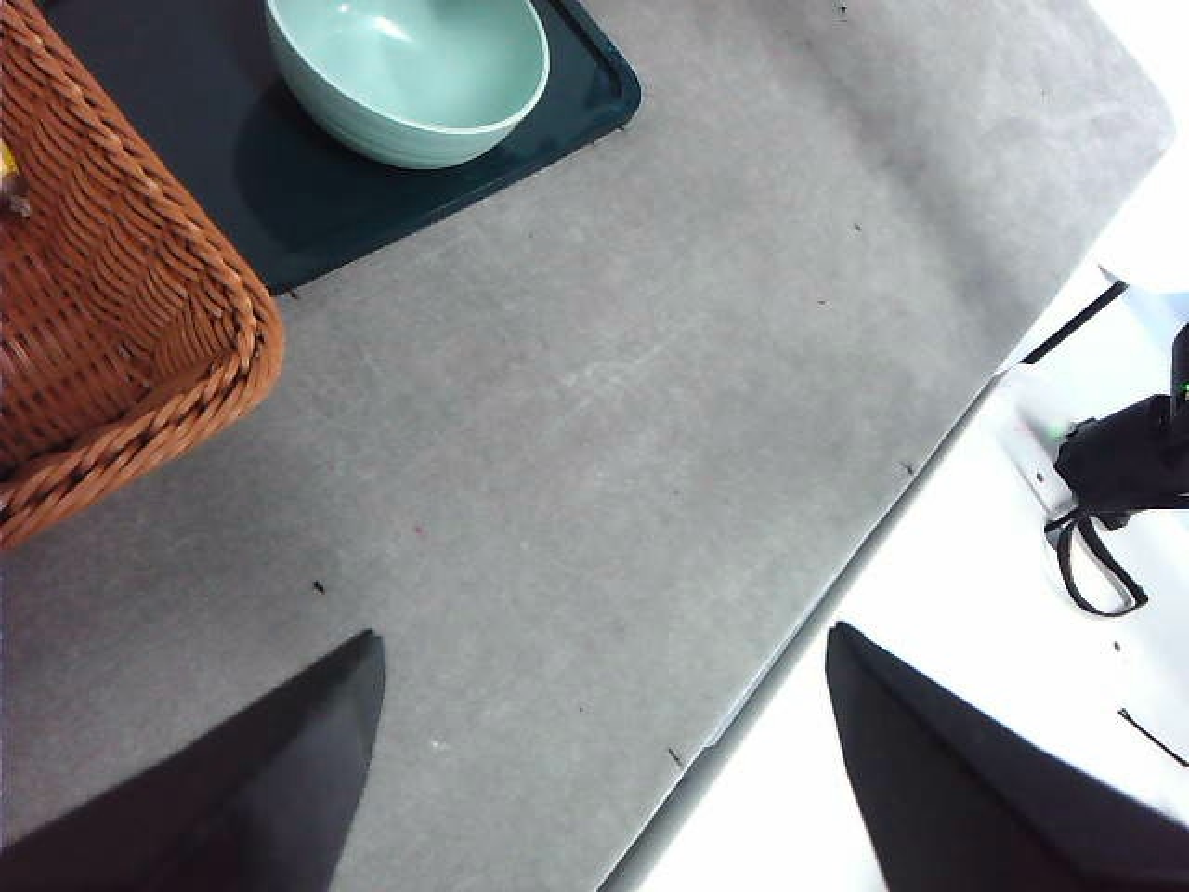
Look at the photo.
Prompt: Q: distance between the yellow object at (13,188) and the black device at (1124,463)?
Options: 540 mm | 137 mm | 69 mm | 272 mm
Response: 540 mm

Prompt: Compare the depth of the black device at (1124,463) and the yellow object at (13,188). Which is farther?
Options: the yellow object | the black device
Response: the black device

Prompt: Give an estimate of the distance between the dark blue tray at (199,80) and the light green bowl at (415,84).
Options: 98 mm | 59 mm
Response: 98 mm

